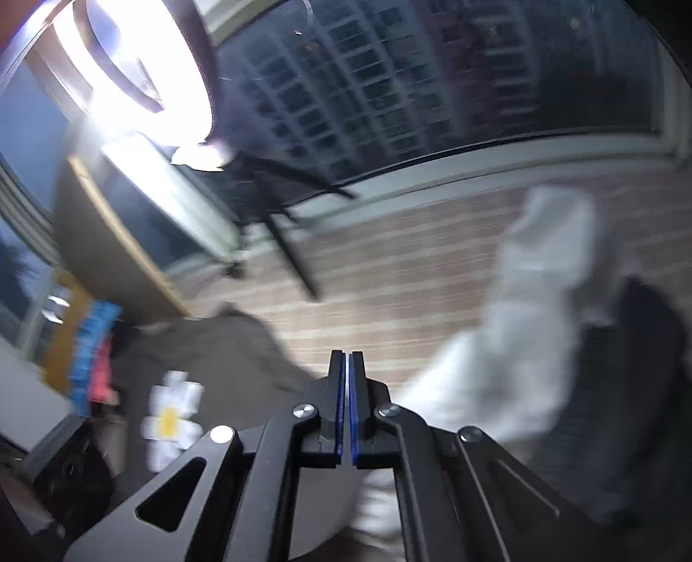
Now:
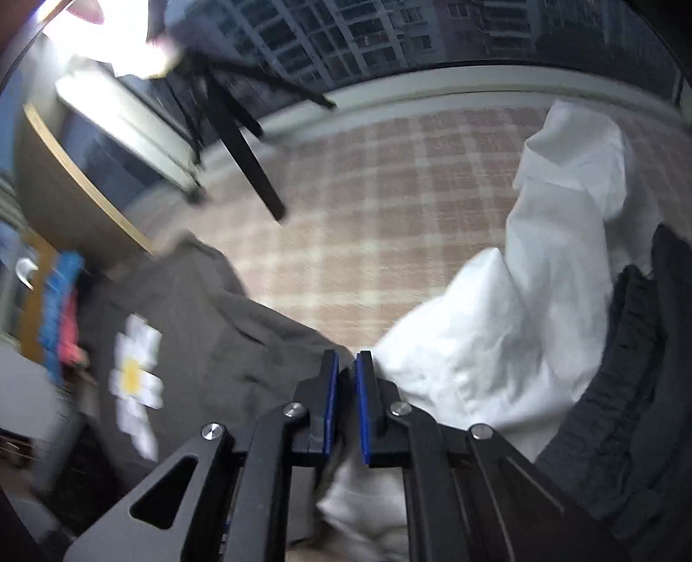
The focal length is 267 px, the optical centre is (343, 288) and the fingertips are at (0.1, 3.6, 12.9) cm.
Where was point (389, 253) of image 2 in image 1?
[401, 330]
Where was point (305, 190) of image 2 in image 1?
[333, 276]
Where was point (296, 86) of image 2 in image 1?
[328, 180]
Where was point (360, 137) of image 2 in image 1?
[381, 226]
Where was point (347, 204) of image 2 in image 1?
[367, 289]
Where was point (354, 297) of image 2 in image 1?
[373, 365]
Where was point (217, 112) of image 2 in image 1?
[259, 199]
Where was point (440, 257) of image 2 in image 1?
[442, 332]
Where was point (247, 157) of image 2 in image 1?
[284, 238]
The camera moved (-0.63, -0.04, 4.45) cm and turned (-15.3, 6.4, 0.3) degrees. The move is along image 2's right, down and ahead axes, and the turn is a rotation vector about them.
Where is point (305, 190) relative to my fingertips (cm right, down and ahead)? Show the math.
In image 1: (333, 276)
Lens distortion: too large to triangulate
Depth by eye ≈ 23.1 cm
Right of the camera ≈ -3.5 cm
Down from the camera ≈ -9.0 cm
From the fingertips = (right, down, depth) - fingertips = (-3.5, -9.0, 23.1) - (0.1, 3.6, 12.9) = (-3.6, -12.6, 10.2) cm
Would the fingertips close on that exact spot? no
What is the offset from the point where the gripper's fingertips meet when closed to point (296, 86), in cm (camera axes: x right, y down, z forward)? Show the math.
In image 1: (328, 180)
Lens distortion: too large to triangulate
Depth by eye ≈ 21.7 cm
Right of the camera ≈ -5.0 cm
Down from the camera ≈ -21.3 cm
From the fingertips = (right, down, depth) - fingertips = (-5.0, -21.3, 21.7) - (0.1, 3.6, 12.9) = (-5.1, -24.9, 8.8) cm
Would the fingertips close on that exact spot? no
